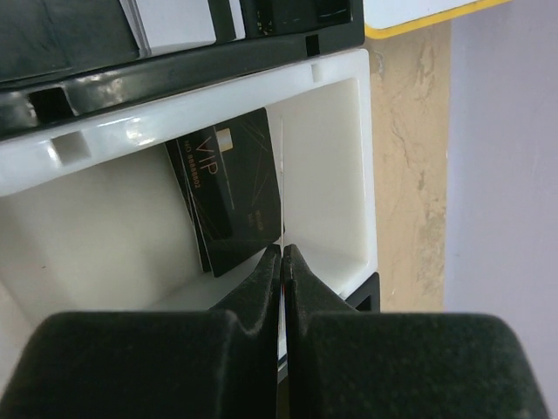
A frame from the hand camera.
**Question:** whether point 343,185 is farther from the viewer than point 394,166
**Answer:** No

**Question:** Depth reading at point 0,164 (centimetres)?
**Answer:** Around 7.1 cm

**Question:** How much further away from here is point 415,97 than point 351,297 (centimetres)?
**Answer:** Around 15.4 cm

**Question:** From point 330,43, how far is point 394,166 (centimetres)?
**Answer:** Around 23.1 cm

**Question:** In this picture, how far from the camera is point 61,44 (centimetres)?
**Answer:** Around 13.3 cm

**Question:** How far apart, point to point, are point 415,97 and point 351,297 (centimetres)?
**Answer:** Around 24.3 cm

